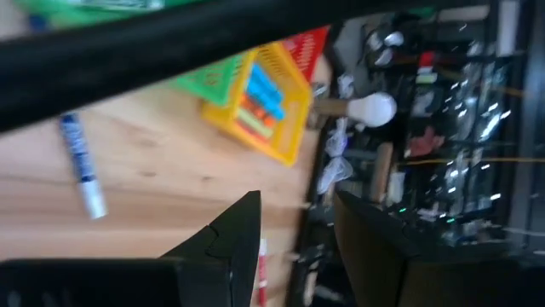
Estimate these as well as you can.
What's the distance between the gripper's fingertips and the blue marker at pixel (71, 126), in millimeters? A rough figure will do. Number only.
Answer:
174
